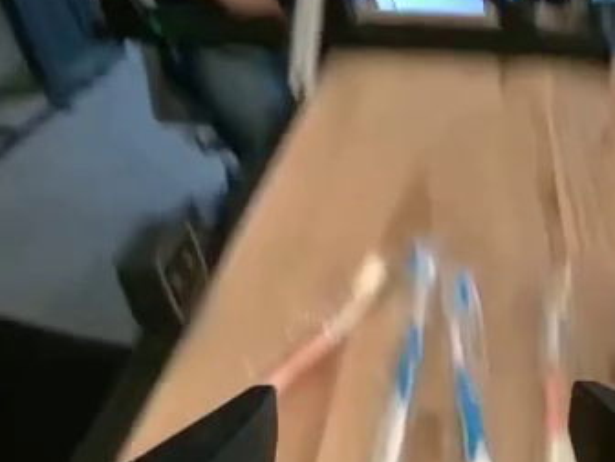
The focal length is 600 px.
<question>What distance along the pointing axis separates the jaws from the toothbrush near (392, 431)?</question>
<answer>15.6 cm</answer>
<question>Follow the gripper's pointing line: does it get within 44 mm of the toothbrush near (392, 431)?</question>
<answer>Nope</answer>
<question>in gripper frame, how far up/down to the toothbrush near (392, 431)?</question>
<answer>Down: 10.7 cm</answer>
